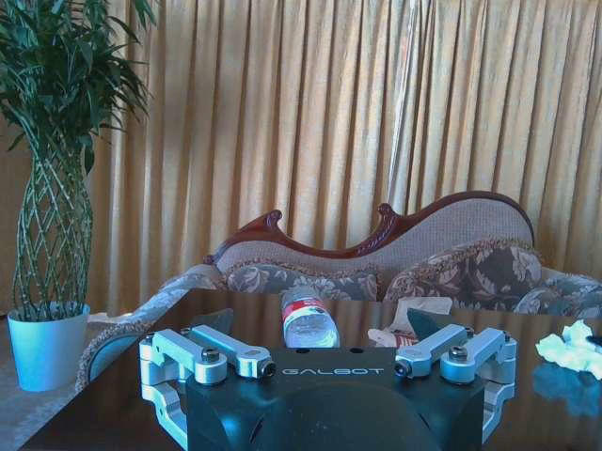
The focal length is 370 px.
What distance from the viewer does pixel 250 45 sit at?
2291 mm

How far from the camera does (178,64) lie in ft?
7.51

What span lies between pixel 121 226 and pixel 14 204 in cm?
66.7

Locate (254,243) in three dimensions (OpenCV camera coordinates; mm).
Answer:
(-238, 65, 1833)

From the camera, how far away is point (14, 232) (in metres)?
2.33

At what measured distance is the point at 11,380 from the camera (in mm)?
1758

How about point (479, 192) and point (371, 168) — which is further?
point (371, 168)

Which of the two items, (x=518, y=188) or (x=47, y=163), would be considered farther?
(x=518, y=188)

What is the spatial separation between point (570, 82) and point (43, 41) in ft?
9.74

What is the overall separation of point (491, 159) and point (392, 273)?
1.25 metres

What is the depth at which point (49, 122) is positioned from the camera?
161.2 cm

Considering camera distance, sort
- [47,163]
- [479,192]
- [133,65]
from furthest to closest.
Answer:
1. [133,65]
2. [479,192]
3. [47,163]

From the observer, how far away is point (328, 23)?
228.2 centimetres

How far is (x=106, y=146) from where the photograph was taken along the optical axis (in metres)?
2.33

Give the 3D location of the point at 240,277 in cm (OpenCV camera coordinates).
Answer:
(-27.1, 20.5, 161.0)

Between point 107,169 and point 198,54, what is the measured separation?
931 millimetres

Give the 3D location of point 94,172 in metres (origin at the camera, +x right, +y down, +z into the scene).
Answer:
(-1.314, -0.368, 2.323)

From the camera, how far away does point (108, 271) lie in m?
2.39

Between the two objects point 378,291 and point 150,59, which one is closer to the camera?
point 378,291

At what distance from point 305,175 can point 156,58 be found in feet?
3.84

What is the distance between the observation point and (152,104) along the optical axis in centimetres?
231.2

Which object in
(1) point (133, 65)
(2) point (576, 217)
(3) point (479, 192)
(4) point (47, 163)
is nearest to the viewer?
(4) point (47, 163)

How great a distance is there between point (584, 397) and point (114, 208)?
248.3 centimetres
